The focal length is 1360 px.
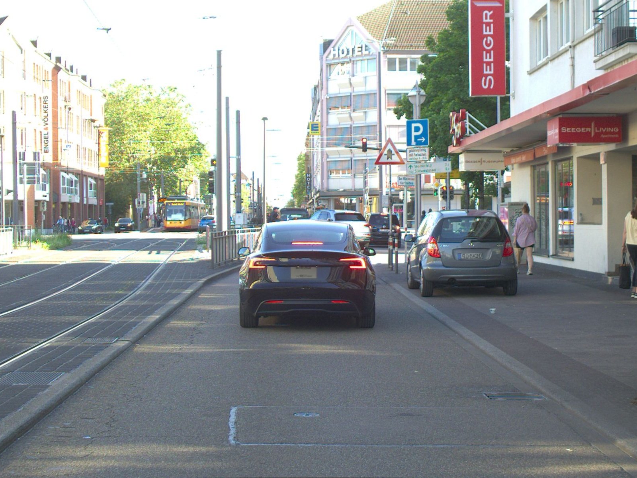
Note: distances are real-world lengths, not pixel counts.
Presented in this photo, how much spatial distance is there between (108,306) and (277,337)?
214 inches

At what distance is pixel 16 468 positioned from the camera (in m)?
8.23

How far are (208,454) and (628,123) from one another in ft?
61.5

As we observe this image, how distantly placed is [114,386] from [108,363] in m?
1.19

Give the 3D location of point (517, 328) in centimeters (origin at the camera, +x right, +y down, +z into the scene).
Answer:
(268, 120, 1845)

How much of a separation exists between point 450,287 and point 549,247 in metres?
12.6

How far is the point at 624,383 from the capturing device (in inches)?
482

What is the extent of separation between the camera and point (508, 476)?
26.8ft

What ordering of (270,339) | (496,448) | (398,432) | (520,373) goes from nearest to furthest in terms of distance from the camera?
(496,448)
(398,432)
(520,373)
(270,339)

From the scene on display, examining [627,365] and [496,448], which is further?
[627,365]

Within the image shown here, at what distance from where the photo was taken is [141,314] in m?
19.8

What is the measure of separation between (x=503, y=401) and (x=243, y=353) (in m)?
4.38

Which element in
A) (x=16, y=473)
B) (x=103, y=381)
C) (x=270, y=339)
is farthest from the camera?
(x=270, y=339)

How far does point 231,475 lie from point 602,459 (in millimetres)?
2417

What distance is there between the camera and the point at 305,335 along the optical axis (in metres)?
17.5

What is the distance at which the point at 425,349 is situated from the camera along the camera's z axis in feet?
52.1

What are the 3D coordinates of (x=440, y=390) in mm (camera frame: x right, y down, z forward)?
(1072, 1323, 12052)

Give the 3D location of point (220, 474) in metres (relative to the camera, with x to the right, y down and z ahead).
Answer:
(-0.58, 1.39, 8.11)

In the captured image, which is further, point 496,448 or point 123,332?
point 123,332

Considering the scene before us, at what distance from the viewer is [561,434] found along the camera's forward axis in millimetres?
9623

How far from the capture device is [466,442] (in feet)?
30.3

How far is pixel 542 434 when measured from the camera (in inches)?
377

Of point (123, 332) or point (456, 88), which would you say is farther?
point (456, 88)
